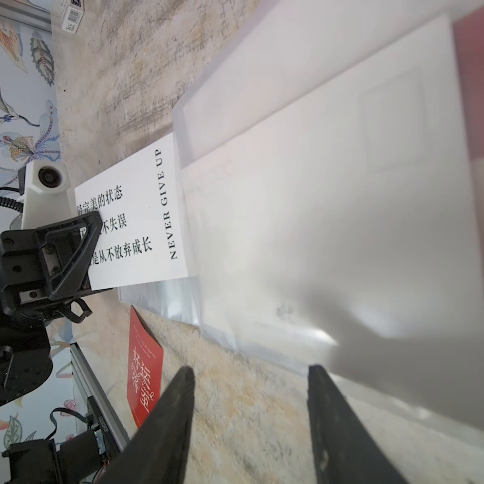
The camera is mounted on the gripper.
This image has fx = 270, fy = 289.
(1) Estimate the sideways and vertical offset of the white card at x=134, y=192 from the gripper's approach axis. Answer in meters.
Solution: 0.088 metres left, 0.022 metres up
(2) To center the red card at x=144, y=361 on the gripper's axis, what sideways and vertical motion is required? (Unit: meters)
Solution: 0.125 metres left, 0.180 metres down
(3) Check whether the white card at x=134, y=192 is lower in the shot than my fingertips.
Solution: no
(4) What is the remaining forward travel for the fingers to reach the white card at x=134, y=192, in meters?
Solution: 0.130 metres
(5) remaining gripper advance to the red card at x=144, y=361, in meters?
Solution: 0.156 metres
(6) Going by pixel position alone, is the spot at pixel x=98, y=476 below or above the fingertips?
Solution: below
